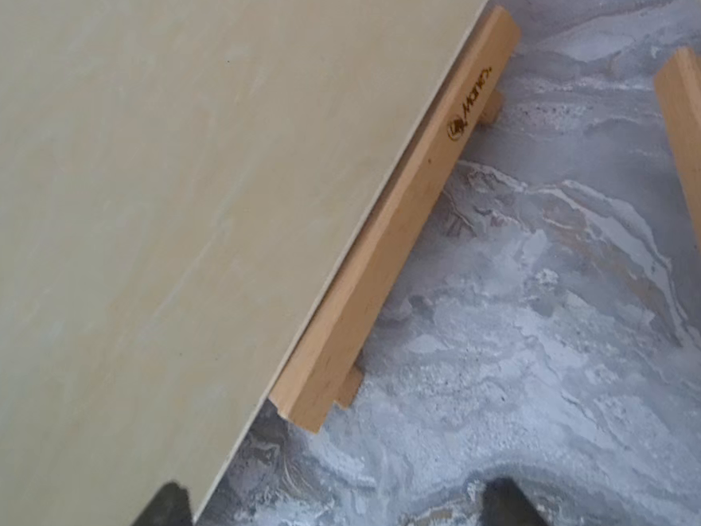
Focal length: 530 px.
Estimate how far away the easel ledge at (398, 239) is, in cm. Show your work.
Actual size: about 18.8 cm
Endpoints: (294, 423), (518, 30)
Size in pixels = sqrt((518 - 294)^2 + (423 - 30)^2) = 452 px
Distance from the camera = focal length * actual size / size in pixels = 530 * 18.8 / 452 = 22.0 cm
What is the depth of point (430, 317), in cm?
26.6
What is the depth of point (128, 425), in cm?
20.3
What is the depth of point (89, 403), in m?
0.19
